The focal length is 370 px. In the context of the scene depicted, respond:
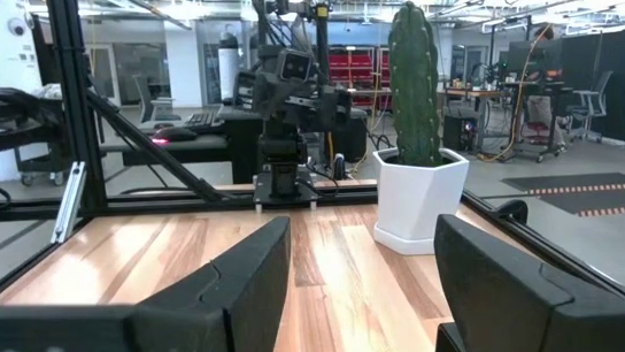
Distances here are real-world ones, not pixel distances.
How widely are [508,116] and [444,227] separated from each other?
5.197 m

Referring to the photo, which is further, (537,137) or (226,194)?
(537,137)

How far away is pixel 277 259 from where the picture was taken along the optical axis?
0.293ft

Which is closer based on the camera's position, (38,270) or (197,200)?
(38,270)

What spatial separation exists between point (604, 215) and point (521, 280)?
346.4cm

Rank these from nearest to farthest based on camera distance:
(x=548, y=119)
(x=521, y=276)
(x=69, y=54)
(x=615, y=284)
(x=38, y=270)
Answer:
(x=521, y=276)
(x=615, y=284)
(x=38, y=270)
(x=69, y=54)
(x=548, y=119)

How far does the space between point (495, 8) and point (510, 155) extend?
6.187 ft

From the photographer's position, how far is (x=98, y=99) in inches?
28.21

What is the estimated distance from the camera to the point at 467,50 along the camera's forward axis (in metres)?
4.748

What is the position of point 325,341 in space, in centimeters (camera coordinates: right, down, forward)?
(1.5, 18.4, 41.9)

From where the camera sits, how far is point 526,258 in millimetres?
76

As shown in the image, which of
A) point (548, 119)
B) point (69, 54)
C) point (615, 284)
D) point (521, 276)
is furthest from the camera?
point (548, 119)

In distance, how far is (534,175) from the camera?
367.0 centimetres

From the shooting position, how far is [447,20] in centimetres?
466.6

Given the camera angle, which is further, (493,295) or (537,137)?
(537,137)

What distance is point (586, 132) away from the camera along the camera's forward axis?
4.772 metres

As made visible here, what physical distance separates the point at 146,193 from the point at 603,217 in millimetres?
3161

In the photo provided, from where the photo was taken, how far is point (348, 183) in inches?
34.80

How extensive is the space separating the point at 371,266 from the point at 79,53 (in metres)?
0.627

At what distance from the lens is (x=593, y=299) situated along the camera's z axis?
0.059 metres

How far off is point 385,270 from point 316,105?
279 mm

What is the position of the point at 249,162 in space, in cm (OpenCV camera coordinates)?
(-21.5, -4.7, 131.4)

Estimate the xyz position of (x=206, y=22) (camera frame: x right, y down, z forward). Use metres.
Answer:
(-1.202, -1.744, 4.263)
